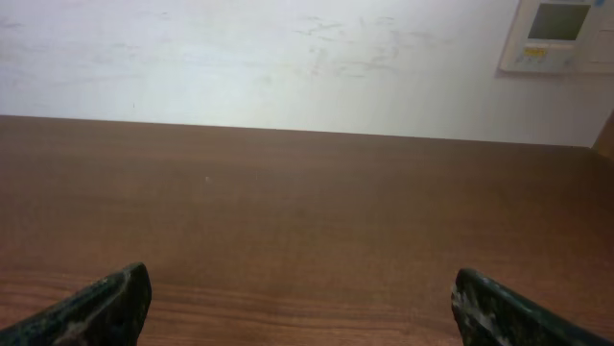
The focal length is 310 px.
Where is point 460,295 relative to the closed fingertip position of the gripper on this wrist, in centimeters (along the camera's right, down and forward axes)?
(4.7, 0.2, -0.2)

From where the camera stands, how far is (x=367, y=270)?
1.051 feet

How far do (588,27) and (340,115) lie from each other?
0.430m

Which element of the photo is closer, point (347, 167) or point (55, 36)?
point (347, 167)

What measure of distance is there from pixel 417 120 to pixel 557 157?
0.875ft

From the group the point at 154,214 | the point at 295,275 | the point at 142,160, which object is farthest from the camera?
the point at 142,160

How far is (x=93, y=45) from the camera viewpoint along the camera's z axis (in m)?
0.556

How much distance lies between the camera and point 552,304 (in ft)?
0.968

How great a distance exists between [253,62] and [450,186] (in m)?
0.392

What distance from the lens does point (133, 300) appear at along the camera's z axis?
86 millimetres

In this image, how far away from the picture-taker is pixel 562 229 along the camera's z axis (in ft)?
1.289

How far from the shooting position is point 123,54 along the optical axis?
562 millimetres

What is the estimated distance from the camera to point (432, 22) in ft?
1.704

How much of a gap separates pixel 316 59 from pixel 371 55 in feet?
0.322

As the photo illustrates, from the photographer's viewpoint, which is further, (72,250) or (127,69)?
(127,69)

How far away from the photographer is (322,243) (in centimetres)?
35.1

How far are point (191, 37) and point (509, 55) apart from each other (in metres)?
0.555

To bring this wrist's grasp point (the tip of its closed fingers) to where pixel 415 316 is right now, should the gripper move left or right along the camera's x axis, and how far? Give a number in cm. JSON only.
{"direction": "right", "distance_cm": 10.0}

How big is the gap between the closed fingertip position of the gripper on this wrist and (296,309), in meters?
0.202

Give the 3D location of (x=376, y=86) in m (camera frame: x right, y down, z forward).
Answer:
(0.133, -0.157, 0.577)

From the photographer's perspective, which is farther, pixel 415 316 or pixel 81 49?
pixel 81 49

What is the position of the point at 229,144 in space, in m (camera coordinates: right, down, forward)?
(-0.134, -0.048, 0.558)

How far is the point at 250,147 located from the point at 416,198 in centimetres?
28.8

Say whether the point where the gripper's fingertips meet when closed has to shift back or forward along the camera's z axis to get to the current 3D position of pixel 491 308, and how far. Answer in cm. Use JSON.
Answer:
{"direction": "back", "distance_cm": 1.7}

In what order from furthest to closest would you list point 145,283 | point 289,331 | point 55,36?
point 55,36 → point 289,331 → point 145,283

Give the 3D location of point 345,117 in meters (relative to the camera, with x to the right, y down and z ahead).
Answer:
(0.080, -0.105, 0.608)

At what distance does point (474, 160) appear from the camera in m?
0.551
